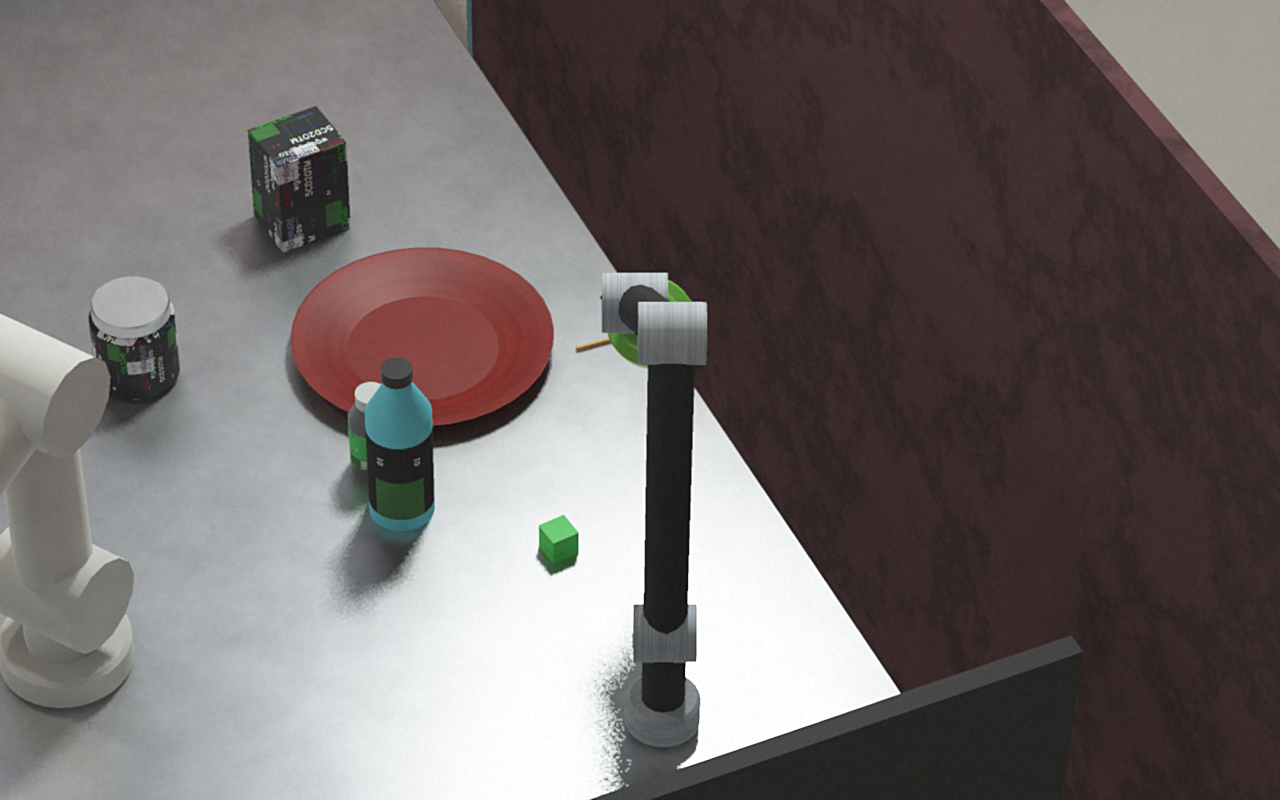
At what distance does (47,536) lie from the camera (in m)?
3.370

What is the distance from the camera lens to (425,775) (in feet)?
11.295

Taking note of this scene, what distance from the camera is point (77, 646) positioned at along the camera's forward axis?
3.435m

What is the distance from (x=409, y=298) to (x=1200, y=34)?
6.117 feet

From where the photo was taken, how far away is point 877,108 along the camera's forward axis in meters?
3.823

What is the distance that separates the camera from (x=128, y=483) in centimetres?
370.6

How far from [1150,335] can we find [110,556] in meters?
0.955

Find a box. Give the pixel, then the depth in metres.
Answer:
(299, 178), 3.899 metres

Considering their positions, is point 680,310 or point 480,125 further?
point 480,125

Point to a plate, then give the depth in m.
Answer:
(429,322), 3.874 m

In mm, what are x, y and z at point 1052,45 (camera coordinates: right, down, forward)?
(370, -318, 3415)

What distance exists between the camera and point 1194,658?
3.502 m

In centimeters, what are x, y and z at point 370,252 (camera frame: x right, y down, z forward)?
(-28.0, -15.3, 395.6)

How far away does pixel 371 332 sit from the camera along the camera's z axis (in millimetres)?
3862

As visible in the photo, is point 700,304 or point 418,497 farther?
point 418,497

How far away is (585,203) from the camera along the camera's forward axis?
476.5 centimetres

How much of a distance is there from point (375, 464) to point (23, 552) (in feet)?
1.243

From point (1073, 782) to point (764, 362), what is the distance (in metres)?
0.712

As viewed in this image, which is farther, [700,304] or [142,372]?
[142,372]
